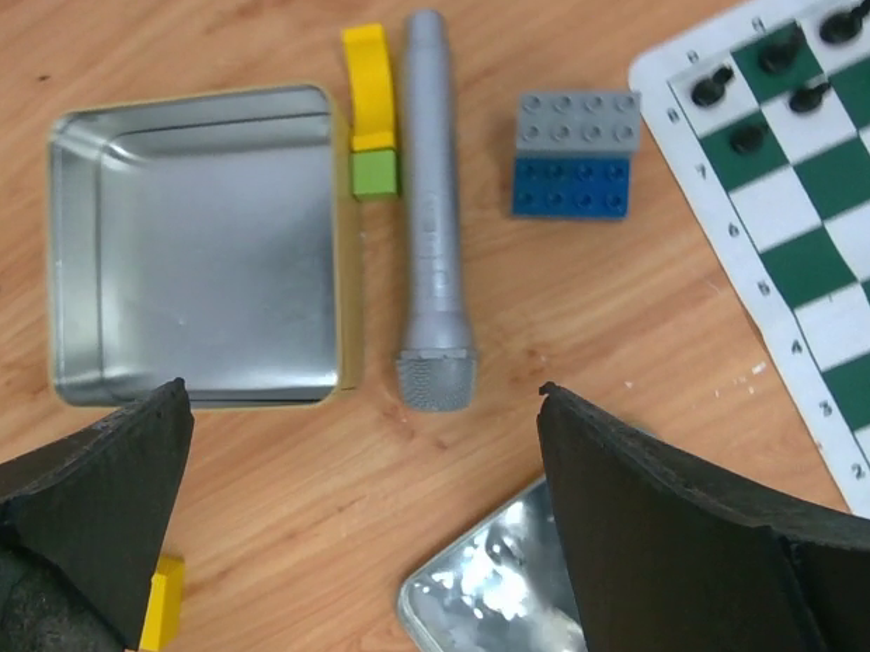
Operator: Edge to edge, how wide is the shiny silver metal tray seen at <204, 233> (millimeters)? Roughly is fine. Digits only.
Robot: 192
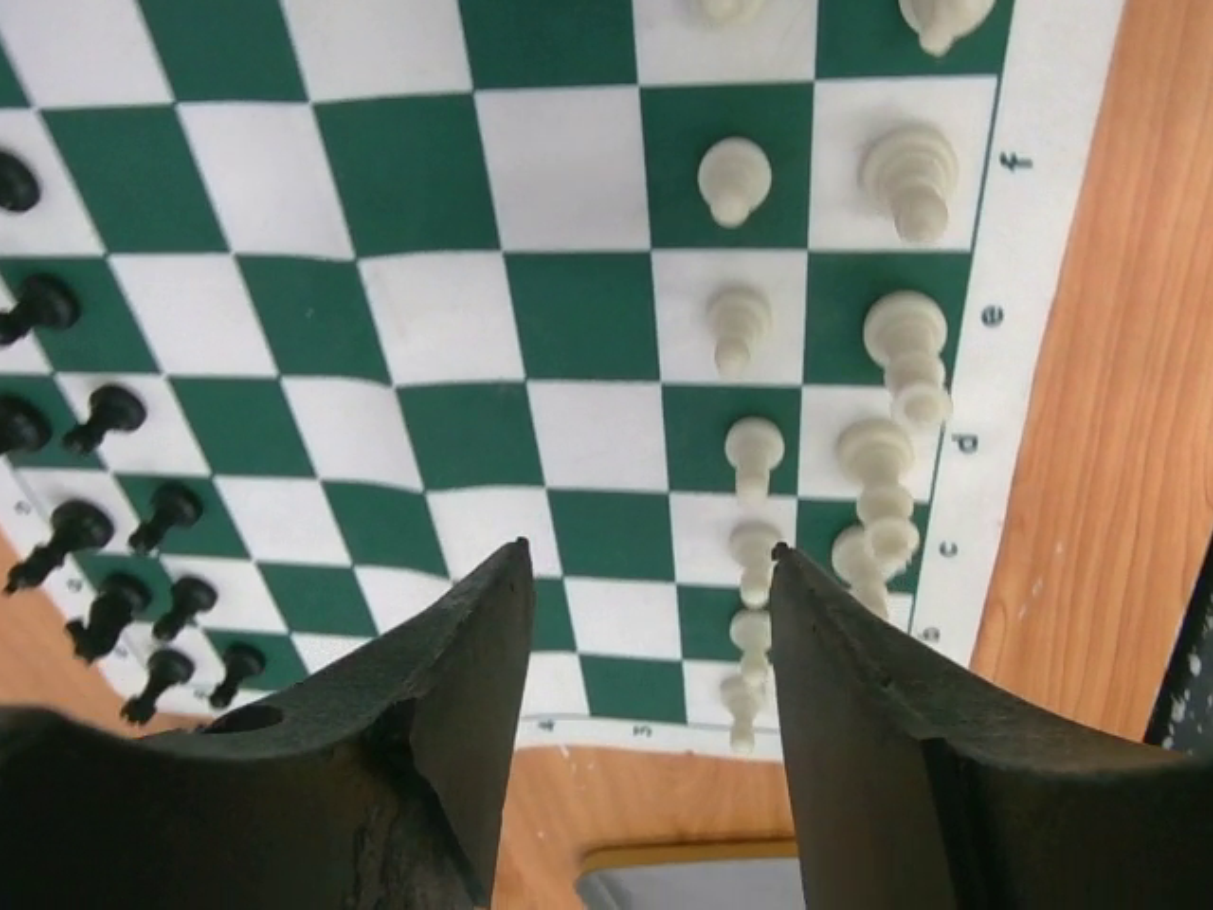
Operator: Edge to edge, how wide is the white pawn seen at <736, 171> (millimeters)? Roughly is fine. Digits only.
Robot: 16
